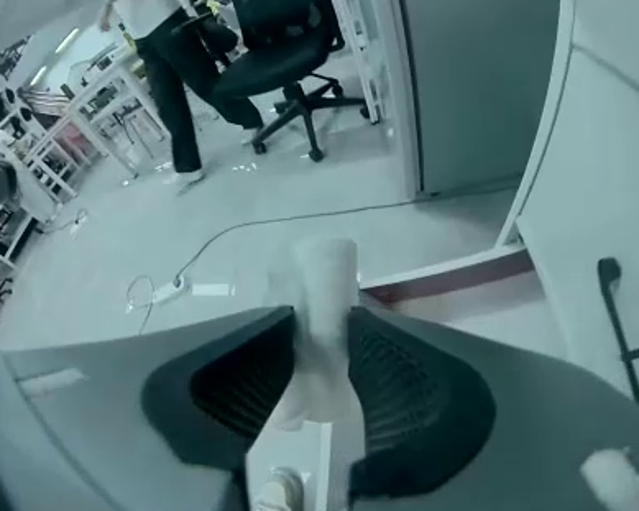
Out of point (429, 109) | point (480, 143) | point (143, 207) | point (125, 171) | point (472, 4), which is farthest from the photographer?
point (125, 171)

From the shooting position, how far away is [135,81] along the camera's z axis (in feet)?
3.331

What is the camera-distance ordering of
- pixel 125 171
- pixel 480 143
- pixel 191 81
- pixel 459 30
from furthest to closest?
pixel 125 171 → pixel 191 81 → pixel 480 143 → pixel 459 30

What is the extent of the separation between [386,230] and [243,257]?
54.3 cm

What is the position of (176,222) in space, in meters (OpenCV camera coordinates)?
(-0.760, -0.144, 1.215)

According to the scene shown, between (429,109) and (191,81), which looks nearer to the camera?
(429,109)

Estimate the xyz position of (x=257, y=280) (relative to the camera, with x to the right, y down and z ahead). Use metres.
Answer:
(-0.220, 0.091, 0.887)

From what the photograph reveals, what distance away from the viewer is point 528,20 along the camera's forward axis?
257mm

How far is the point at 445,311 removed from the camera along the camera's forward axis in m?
0.372

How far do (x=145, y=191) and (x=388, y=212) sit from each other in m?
1.673

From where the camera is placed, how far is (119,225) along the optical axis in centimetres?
143.6

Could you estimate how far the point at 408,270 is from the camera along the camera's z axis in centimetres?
72.2

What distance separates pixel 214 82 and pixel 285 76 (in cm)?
49.2

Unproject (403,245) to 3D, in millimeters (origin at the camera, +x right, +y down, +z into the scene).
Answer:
(261, -24, 758)

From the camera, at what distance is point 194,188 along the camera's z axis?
51.86 inches

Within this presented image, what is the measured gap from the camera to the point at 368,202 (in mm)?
871

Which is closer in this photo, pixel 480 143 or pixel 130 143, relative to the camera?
pixel 480 143

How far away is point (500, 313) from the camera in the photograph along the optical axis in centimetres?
33.1

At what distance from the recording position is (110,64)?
2.941ft

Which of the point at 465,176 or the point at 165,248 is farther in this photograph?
the point at 165,248

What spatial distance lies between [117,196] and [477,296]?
2.396 metres

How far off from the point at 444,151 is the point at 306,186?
0.584 metres

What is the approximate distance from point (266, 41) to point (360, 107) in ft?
2.048
